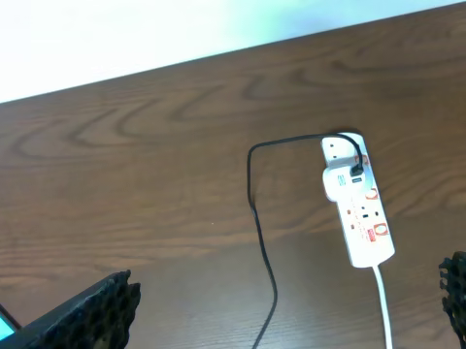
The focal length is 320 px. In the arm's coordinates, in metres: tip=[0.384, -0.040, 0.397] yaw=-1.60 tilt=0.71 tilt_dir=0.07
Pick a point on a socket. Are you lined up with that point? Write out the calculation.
Socket: pixel (360, 207)
Spot straight below the gripper: (300, 268)
Gap right in the image ≈ 0.092 m
Gap up in the image ≈ 0.088 m
Image right, in the arm's axes = (cos(yaw), sin(yaw)) = (cos(-1.60), sin(-1.60)) = (-0.029, -1.000)
Image up, in the arm's axes = (-sin(yaw), cos(yaw)) = (1.000, -0.029)
Move = gap right × image right + gap up × image up = 0.092 × (-0.029, -1.000) + 0.088 × (1.000, -0.029) = (0.085, -0.095) m
Target = tip + move = (0.384, -0.040) + (0.085, -0.095) = (0.469, -0.135) m
Distance to move = √(0.085² + (-0.095)²) = 0.127 m
Lined up (within 0.02 m)? 0.127 ≥ 0.02, so no
